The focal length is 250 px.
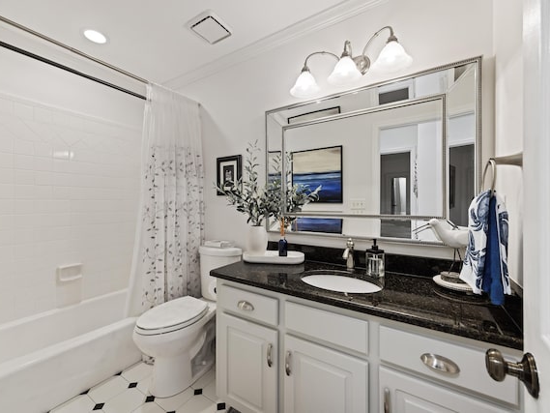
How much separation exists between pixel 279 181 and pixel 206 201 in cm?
83

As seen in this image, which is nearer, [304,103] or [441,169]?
[441,169]

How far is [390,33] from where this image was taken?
1397 millimetres

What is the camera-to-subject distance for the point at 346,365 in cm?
102

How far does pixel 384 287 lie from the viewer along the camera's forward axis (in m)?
1.20

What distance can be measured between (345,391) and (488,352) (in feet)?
2.32

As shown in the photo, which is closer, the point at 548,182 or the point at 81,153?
the point at 548,182

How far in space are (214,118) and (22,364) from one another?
2079 millimetres

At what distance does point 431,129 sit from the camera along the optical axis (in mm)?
1371

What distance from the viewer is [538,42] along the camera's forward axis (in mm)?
436

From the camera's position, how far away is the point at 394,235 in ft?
4.85

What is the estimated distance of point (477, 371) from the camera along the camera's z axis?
80 centimetres

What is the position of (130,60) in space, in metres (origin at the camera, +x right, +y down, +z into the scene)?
(-1.23, -1.24, 2.09)

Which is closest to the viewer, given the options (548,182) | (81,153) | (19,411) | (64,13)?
(548,182)

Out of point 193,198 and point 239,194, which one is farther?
point 193,198

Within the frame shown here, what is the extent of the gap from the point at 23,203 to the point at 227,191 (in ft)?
4.97

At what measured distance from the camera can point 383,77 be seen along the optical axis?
151 centimetres

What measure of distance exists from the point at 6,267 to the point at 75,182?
77 cm

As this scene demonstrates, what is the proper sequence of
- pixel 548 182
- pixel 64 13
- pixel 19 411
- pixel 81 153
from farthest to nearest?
pixel 81 153 > pixel 64 13 > pixel 19 411 > pixel 548 182

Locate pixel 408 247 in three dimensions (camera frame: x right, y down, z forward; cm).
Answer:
(75, 23, 145)

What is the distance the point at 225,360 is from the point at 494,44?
2095 mm

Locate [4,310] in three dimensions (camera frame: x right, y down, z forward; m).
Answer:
(-1.93, 0.74, 1.70)

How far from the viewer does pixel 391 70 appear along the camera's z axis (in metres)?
1.39
